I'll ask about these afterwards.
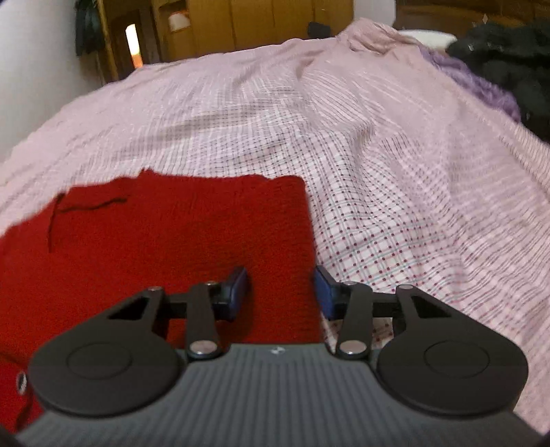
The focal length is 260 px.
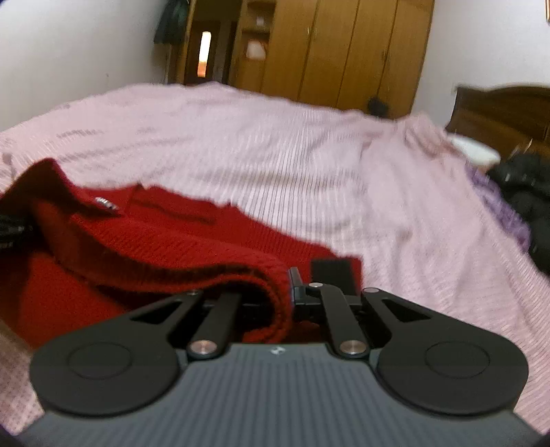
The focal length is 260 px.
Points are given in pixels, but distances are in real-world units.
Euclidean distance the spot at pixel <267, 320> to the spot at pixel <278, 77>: 105.8 inches
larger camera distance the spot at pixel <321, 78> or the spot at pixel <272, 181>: the spot at pixel <321, 78>
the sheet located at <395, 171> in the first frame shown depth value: 8.7 inches
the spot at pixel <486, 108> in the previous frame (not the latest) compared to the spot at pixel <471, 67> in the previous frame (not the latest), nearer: the spot at pixel <486, 108> in the previous frame (not the latest)
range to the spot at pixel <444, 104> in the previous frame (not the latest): 11.1 inches
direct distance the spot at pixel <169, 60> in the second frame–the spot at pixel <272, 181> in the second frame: 136.2 inches
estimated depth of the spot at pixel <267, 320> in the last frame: 3.7 inches
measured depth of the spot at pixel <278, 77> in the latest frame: 92.9 inches
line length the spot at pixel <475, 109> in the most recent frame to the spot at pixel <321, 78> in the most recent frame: 61.7 inches
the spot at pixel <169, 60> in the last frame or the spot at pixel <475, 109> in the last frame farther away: the spot at pixel <169, 60> in the last frame
